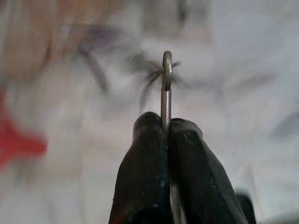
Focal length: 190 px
1. Where along the depth axis is point x=261, y=37, counting from the camera, in millimeters?
~835 mm.
2. Where along the depth axis is point x=142, y=42, counting from the camera, in millimeters?
~839 mm.
3. Where along the depth axis is point x=231, y=62, counting from the camera, in millimeters?
~808 mm.
4. Where along the depth axis is point x=203, y=79, counting from the camera, in millimeters?
~786 mm.
5. Where along the depth axis is point x=154, y=40, counting from the camera, in millimeters?
~841 mm.
6. Where along the depth axis is point x=290, y=30, counting from the camera, in millimeters?
~837 mm.
7. What's the distance to point x=34, y=103 from the camera position, in millimeters?
~801 mm.
